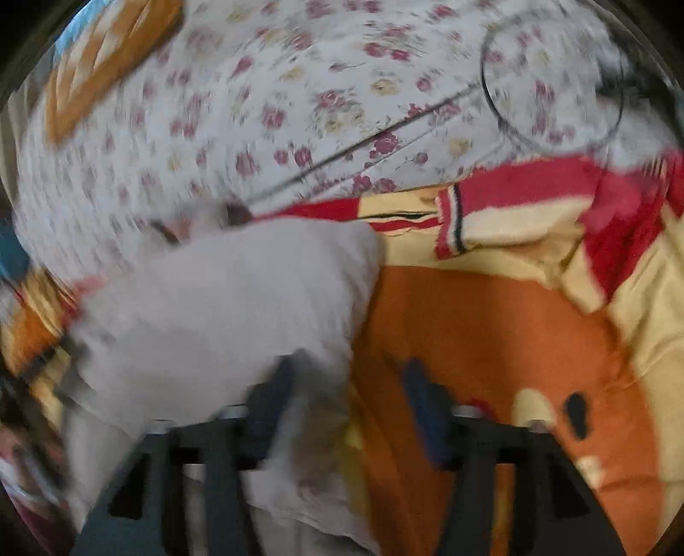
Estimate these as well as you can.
How much farther from the camera is the spot at pixel (181,204) than the spot at pixel (299,346)? No need to be exact.
13 centimetres
How far is the spot at pixel (557,219) from the spot at pixel (453,233)? No need to be exact.
8 centimetres
Depth check: which is nearer the camera, the spot at pixel (541,264) or the spot at pixel (557,219)?
The spot at pixel (557,219)
depth from camera for the spot at pixel (173,171)
No need to be exact.
25 centimetres
Depth estimate for the spot at pixel (486,332), please. No need to be exact.
15 centimetres
